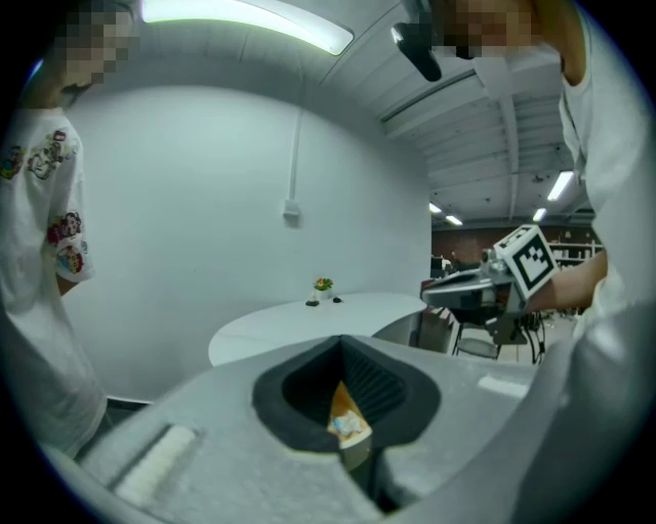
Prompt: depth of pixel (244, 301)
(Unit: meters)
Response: 0.745 m.

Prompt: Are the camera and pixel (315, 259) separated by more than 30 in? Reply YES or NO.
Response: YES.

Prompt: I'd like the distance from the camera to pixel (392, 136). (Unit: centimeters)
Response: 130.0 cm.

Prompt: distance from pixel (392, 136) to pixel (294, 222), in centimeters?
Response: 143.0 cm.

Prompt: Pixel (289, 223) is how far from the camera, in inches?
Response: 33.9 in.

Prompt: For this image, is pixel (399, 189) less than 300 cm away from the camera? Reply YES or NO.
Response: YES.

